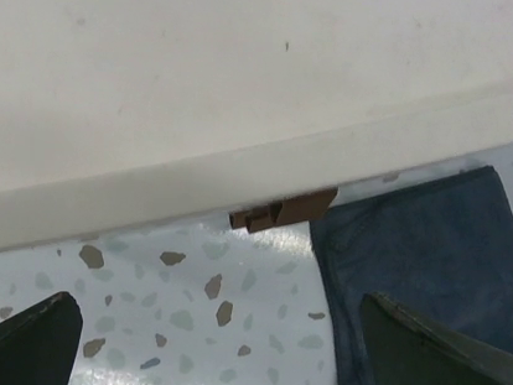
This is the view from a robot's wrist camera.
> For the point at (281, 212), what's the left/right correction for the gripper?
2.4 cm to the right
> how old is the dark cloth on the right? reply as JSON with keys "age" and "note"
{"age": null, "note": "can't tell the cloth's age from a photo"}
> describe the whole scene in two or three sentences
A large off-white panel or board with a few small dark marks fills the top of the view, with a brown piece sticking out from under its edge. Below it is a pale surface with a terrazzo-like pattern of brown and grey-green flecks, and a dark blue-grey cloth lies on the right. Two dark gripper fingers come in from the lower left and lower right.
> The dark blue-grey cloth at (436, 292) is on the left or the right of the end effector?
Right
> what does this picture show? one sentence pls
A gripper's view of a speckled pale surface with a dark cloth on it and a big off-white panel across the top.
